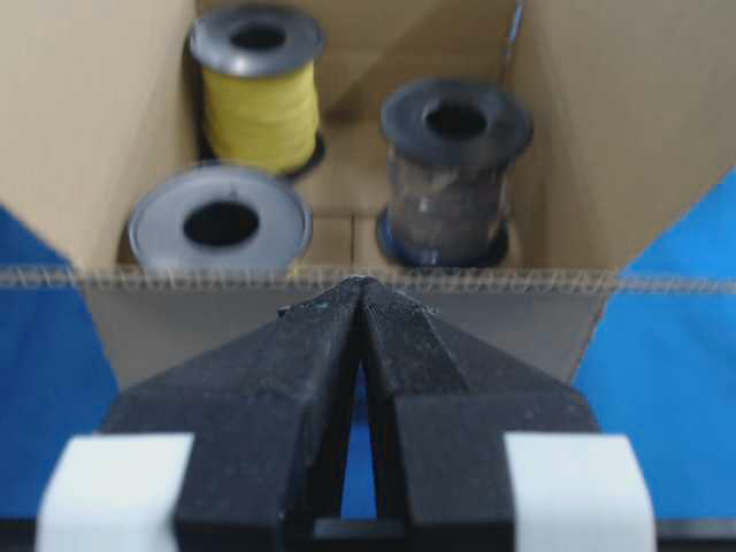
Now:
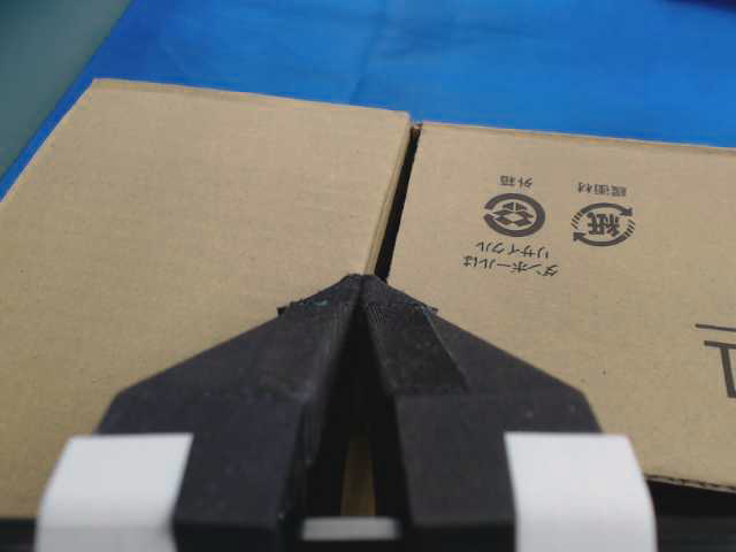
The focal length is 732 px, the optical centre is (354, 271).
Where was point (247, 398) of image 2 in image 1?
on the gripper
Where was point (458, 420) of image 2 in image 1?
on the gripper
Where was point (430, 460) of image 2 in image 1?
on the gripper
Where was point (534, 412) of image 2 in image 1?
on the gripper
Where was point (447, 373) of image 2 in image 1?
on the gripper
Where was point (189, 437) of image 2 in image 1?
on the gripper
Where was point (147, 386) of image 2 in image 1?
on the gripper
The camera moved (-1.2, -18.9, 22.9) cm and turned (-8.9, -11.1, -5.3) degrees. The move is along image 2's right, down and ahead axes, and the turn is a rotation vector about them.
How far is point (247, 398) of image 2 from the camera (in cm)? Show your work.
Same point in image 1: it moves with the camera, so can't triangulate
Depth: about 7.8 cm
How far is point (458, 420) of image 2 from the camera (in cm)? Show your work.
Same point in image 1: it moves with the camera, so can't triangulate
Depth: about 7.6 cm
